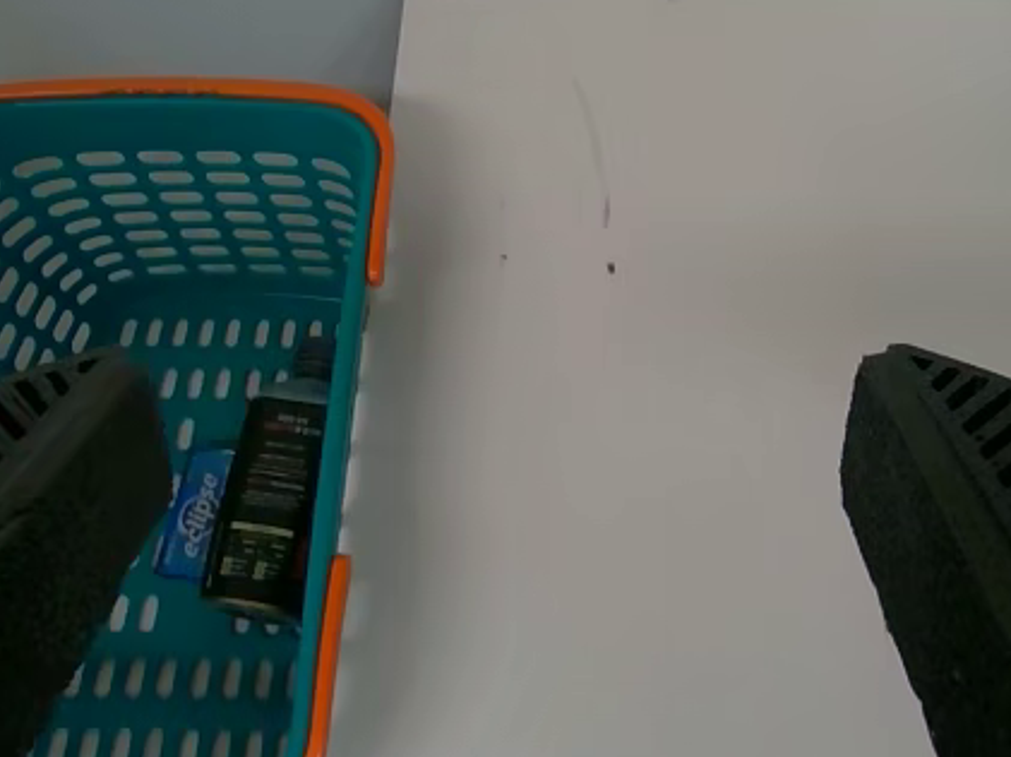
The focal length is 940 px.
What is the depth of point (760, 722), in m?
0.403
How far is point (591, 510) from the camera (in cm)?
44.5
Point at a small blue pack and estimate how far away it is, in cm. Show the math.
Position in the image: (195, 508)
Endpoints: (176, 577), (207, 451)
Apparent size = √((207 − 176)² + (577 − 451)²) = 130 px
Actual size ≈ 7.4 cm
Distance = focal length × actual size / apparent size = 940 × 7.4 / 130 = 53.5 cm
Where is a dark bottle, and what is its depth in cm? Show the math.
Position in the image: (260, 556)
Endpoints: (249, 613), (288, 381)
Apparent size = √((288 − 249)² + (613 − 381)²) = 235 px
Actual size ≈ 12.9 cm
Distance = focal length × actual size / apparent size = 940 × 12.9 / 235 = 51.6 cm
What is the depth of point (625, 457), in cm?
45.7
